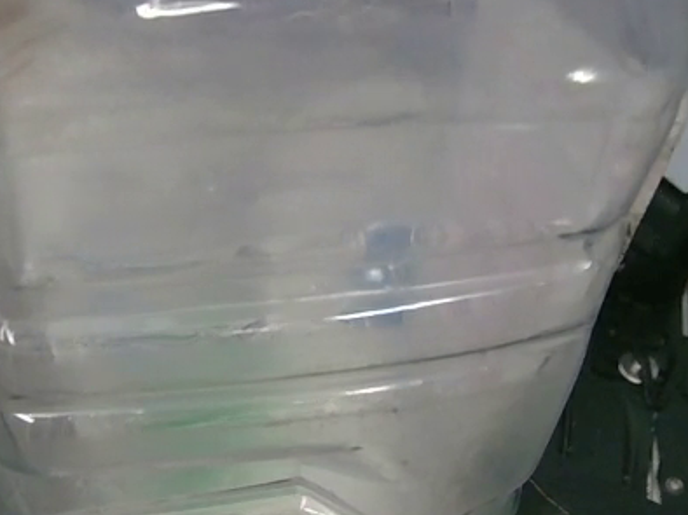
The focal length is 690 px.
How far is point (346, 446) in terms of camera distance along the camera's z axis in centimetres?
6.2

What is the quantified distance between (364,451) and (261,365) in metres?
0.013

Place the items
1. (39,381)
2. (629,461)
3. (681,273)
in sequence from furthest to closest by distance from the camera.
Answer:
(681,273) > (629,461) > (39,381)

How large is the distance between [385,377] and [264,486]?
0.015 meters

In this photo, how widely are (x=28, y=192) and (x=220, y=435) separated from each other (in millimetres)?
28

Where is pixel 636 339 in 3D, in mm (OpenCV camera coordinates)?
(243, 69, 585)

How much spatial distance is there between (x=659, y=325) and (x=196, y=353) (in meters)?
0.606

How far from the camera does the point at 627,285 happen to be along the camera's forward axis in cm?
59.1

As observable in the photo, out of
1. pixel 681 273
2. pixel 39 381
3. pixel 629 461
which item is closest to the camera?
pixel 39 381

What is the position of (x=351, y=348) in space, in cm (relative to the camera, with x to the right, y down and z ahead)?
(0.1, 0.8, 6.2)

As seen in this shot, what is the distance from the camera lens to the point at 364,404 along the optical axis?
62mm

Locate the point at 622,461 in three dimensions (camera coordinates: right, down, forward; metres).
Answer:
(0.209, 0.154, 0.521)

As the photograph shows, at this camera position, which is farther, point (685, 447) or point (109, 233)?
point (685, 447)

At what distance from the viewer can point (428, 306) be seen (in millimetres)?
63

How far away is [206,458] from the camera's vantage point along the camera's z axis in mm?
60

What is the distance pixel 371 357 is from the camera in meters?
0.062

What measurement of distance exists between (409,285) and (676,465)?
0.538m

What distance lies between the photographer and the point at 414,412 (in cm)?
6.3

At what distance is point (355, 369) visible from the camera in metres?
0.062

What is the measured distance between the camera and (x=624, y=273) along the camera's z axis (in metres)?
0.585

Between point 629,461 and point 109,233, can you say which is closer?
point 109,233

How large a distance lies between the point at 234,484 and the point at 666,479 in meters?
0.534
